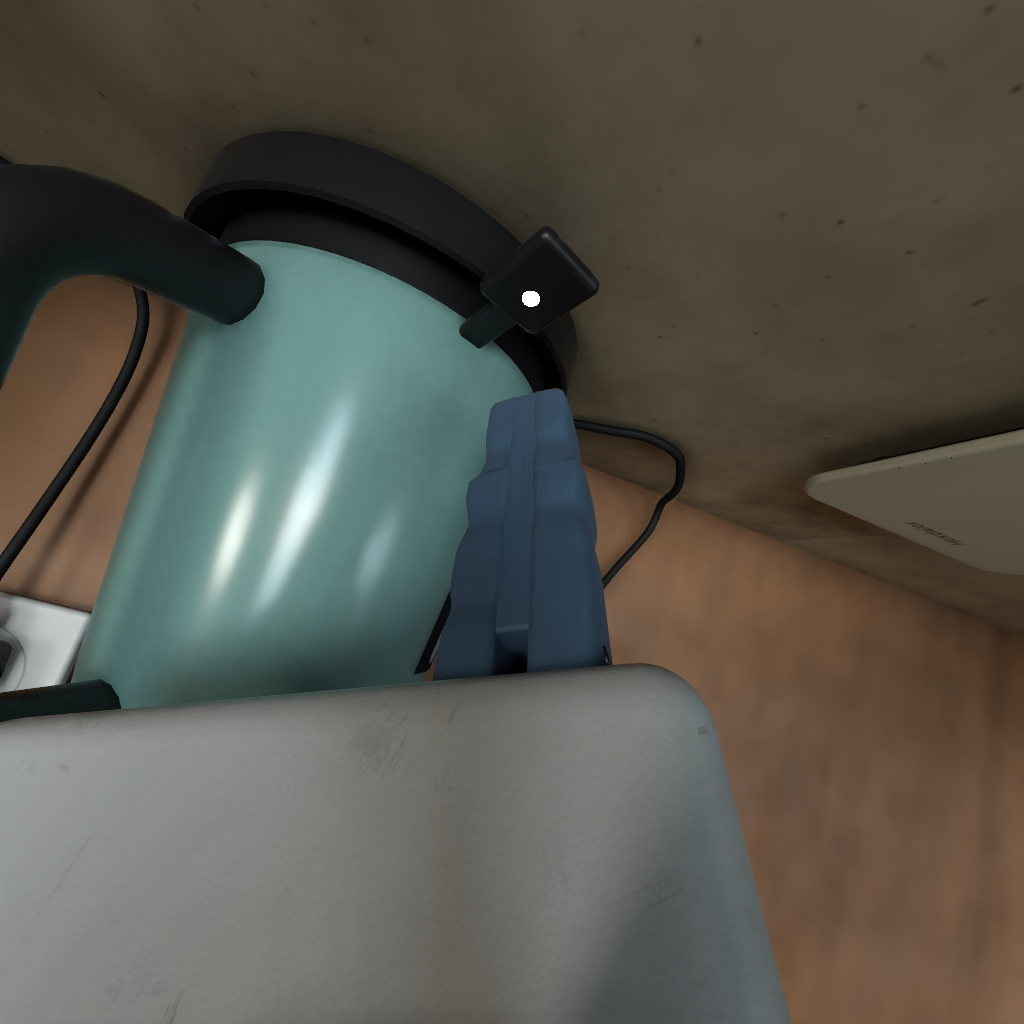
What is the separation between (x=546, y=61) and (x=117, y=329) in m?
0.320

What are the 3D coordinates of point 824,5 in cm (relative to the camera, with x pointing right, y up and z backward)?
(6.0, 9.7, -8.5)

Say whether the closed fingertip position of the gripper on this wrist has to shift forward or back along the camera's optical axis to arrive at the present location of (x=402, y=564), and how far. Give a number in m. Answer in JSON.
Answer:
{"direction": "forward", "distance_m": 0.023}

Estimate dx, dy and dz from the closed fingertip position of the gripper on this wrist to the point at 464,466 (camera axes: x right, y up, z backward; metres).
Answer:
(-0.024, -0.009, -0.035)

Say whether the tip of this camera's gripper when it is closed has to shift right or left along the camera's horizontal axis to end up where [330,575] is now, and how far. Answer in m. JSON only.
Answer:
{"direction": "left", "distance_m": 0.065}

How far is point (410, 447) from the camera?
15.3 centimetres

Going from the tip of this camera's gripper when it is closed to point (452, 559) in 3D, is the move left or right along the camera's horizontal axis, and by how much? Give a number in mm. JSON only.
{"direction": "left", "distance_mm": 30}

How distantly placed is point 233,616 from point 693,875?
0.457ft

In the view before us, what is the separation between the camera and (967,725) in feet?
1.476

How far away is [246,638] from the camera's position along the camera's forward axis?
13.6 cm

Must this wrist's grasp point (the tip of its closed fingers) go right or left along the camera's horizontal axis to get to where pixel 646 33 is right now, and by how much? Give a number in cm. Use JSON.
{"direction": "right", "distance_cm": 2.3}

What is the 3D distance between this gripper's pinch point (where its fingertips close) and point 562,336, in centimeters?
7.1

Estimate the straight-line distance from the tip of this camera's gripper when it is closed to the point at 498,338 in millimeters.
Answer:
55

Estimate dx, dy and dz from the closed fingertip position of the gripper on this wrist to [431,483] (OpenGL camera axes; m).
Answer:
(-0.035, -0.016, -0.026)

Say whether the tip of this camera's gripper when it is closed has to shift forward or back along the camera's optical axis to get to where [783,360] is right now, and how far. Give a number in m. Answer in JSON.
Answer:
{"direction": "forward", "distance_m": 0.047}

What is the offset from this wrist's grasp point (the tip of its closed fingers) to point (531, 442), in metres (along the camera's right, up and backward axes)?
(-0.001, -0.009, 0.025)

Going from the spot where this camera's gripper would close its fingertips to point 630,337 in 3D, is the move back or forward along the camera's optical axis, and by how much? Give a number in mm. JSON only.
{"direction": "forward", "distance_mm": 61}

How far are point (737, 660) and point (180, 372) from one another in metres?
0.424

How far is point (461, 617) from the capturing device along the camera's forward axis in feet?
0.255

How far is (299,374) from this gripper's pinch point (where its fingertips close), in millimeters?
76
